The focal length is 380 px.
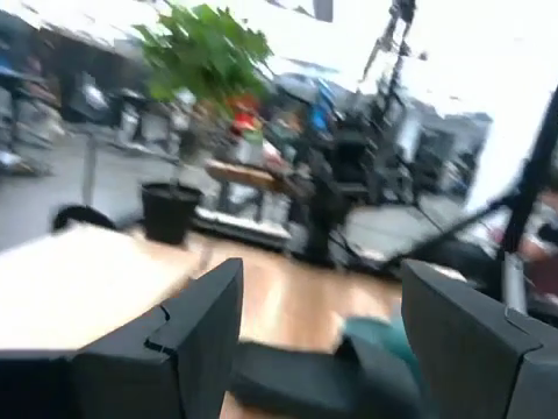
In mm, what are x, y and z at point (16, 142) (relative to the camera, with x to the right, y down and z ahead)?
(-3050, -779, 4470)

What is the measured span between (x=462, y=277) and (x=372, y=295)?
297 mm

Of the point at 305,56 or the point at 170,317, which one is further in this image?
the point at 305,56

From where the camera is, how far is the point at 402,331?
459 mm

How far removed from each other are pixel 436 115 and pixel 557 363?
5038mm

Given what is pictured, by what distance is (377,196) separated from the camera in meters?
0.61

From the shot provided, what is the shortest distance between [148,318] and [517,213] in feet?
2.70

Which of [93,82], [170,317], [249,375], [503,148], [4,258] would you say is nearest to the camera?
[170,317]

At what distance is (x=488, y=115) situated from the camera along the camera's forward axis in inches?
173.26

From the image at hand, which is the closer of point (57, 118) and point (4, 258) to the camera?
point (4, 258)

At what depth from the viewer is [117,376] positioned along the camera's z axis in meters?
0.05

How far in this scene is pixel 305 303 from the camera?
617mm

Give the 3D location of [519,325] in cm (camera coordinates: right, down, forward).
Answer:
(4.2, 2.0, 6.4)

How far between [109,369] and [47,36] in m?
5.67

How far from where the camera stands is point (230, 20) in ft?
1.92

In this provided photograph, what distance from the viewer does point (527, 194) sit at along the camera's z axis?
70.9cm

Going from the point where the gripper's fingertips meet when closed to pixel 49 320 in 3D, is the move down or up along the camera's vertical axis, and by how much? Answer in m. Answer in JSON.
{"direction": "down", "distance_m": 0.087}

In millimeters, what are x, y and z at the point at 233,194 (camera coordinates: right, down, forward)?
(-265, -85, 2215)

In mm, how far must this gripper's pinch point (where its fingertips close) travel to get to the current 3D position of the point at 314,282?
619

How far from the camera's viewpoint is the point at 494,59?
168.43 inches

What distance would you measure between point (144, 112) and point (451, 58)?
397.7 cm

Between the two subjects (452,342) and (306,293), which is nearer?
(452,342)

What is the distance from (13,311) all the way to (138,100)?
5.26 metres

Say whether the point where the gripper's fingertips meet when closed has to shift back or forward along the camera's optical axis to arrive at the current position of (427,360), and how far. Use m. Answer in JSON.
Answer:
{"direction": "back", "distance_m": 0.023}

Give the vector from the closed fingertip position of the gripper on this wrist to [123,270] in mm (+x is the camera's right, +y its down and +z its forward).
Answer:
(-218, 60, 392)

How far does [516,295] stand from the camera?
0.71 m

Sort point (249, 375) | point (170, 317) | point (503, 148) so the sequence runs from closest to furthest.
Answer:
point (170, 317), point (249, 375), point (503, 148)
